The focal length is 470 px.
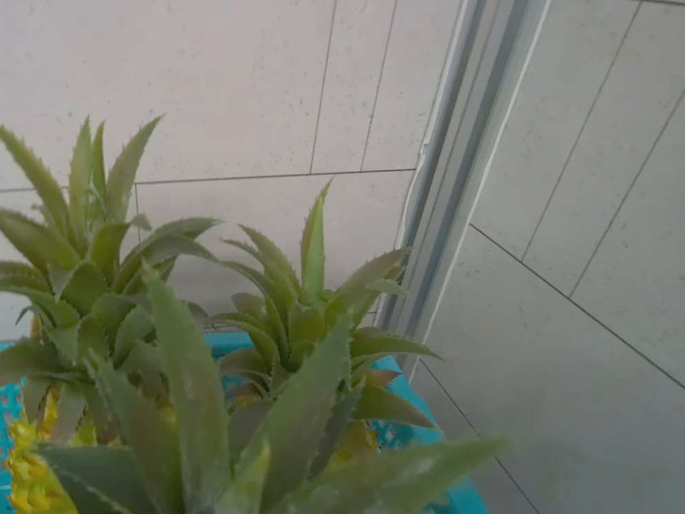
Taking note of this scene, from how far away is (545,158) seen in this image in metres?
0.319

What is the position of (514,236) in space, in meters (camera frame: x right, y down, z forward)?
(0.102, -0.010, 0.342)

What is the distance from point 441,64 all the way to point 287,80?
101 mm

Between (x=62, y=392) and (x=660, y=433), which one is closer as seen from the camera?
(x=62, y=392)

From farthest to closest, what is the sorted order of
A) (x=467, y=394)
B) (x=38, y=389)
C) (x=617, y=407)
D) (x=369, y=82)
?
1. (x=467, y=394)
2. (x=369, y=82)
3. (x=617, y=407)
4. (x=38, y=389)

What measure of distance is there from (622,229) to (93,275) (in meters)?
0.258

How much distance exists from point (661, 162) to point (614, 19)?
0.230 ft

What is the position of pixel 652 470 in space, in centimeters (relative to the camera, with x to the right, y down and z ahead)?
(14.4, 9.9, 27.4)

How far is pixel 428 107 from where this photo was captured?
0.352 meters

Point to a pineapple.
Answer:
[186,405]

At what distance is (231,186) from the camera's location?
32.1cm

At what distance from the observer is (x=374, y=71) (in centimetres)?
32.3

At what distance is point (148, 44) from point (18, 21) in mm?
71

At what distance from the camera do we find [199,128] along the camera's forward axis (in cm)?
29.4

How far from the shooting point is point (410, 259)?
1.294ft

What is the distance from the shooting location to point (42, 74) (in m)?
0.239

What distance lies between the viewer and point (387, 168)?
0.364 meters

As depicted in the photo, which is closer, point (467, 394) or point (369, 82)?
point (369, 82)
